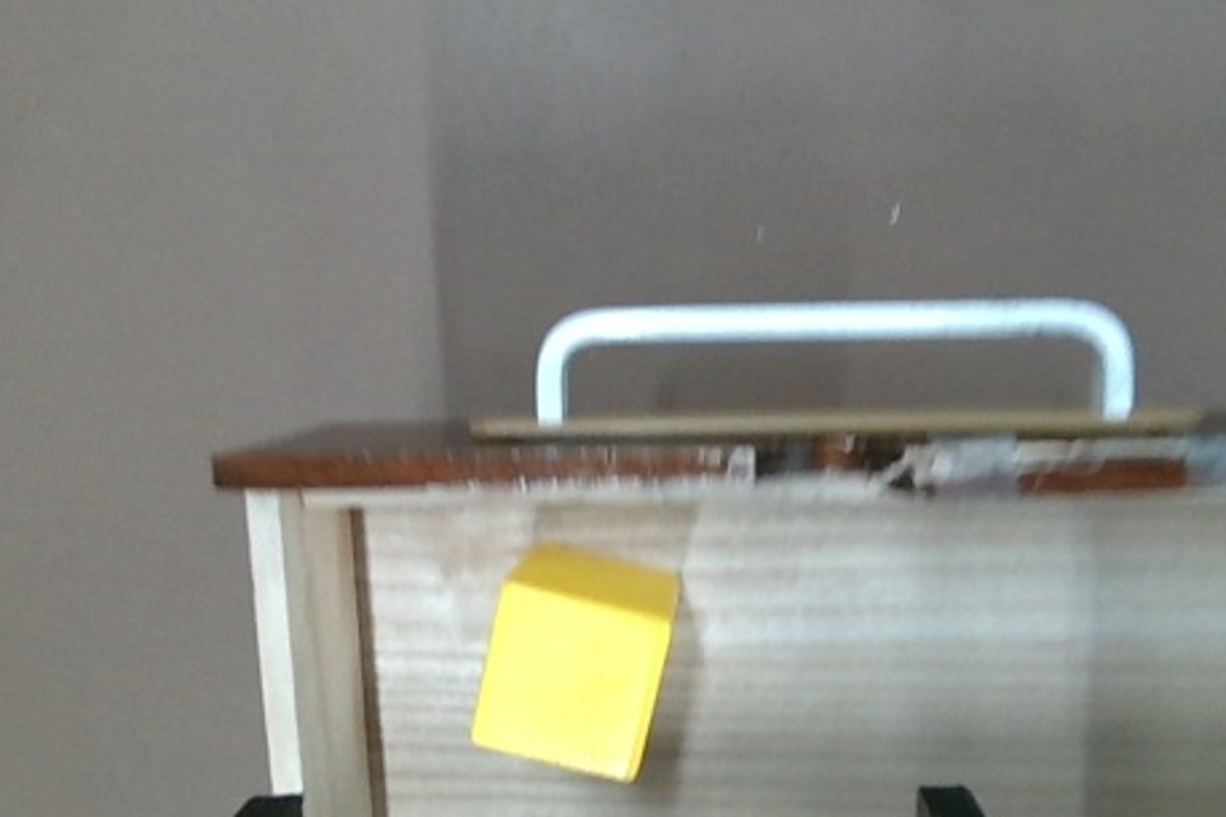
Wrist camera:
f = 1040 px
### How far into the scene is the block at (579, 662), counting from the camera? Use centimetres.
28.9 centimetres

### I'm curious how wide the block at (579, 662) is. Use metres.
0.050 metres

